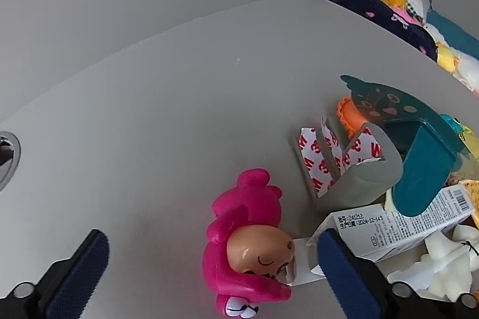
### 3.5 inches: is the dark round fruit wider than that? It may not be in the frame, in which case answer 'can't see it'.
can't see it

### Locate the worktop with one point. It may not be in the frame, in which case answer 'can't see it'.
(x=133, y=113)

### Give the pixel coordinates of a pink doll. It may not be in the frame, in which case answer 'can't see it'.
(x=248, y=250)

